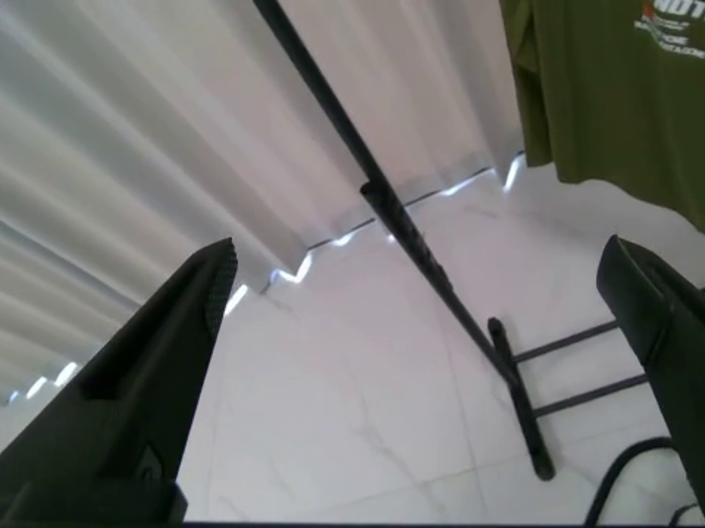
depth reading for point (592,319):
1.13 m
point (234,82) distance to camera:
1.24 m
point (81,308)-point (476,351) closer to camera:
point (476,351)
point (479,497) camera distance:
1.03 m
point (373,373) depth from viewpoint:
1.36 m
